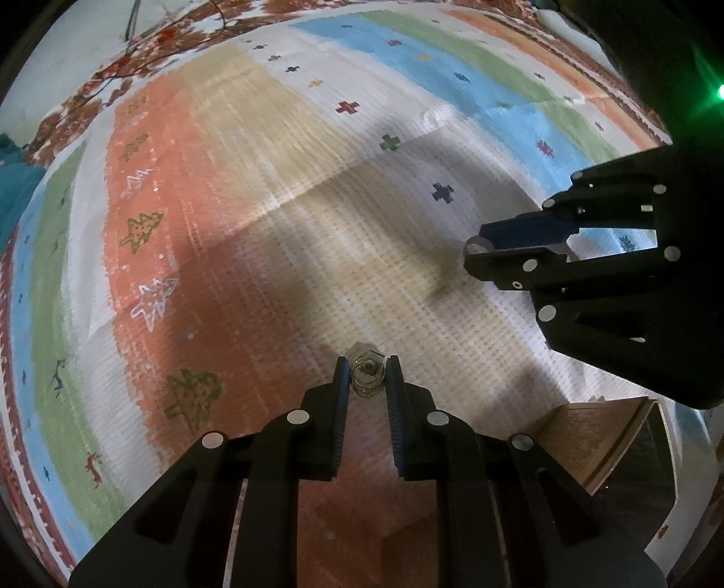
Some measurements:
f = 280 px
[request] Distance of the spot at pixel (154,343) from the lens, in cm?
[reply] 13
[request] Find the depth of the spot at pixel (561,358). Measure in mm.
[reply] 136
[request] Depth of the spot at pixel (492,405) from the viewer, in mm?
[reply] 128
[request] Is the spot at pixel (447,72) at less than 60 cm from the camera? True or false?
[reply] true
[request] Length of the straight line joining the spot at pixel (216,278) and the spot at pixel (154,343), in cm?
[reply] 6
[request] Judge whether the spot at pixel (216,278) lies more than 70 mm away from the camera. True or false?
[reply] true
